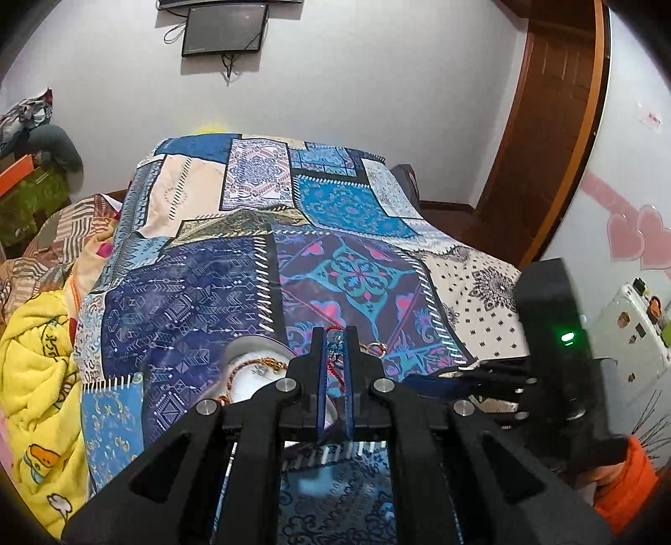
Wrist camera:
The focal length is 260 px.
Relative to the camera, point [294, 256] sits at a depth of 11.7 inches.
Point [408, 372] and point [436, 124] sit about 69.4 inches from each other.
Point [515, 188] sits 61.2 inches from the camera.
